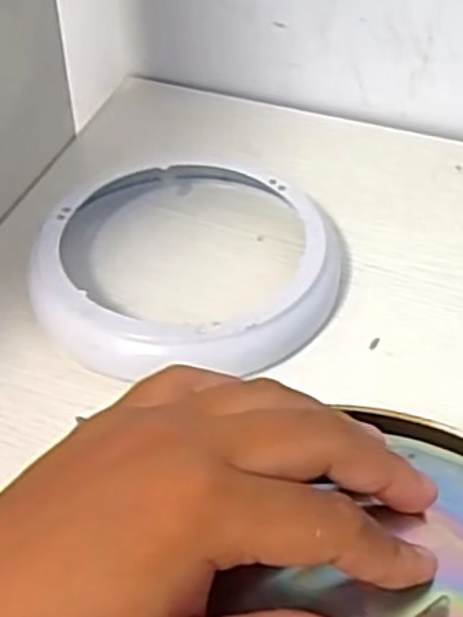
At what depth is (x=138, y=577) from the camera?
0.629ft

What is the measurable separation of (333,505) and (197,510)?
36 millimetres

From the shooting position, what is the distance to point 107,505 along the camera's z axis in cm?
20.3

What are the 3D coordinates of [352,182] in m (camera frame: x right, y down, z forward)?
(0.095, -0.098, 0.660)

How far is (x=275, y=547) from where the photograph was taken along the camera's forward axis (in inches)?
7.91

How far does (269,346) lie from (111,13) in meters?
0.391

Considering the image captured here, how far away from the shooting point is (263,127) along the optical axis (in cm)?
72.6

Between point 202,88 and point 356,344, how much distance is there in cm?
33.6

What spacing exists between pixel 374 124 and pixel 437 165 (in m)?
0.084

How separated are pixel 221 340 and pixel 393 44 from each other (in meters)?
0.314

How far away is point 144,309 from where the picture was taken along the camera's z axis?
559 millimetres

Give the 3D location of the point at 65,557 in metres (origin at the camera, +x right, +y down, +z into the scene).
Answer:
(-0.039, 0.058, 0.196)

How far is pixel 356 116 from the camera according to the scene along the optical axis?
2.392ft

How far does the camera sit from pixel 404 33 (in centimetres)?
65.5

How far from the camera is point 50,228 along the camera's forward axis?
571mm

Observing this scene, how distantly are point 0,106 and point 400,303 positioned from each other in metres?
0.304

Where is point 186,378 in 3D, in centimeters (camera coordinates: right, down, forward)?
(-1.4, 2.2, 26.2)

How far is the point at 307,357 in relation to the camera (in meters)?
0.521
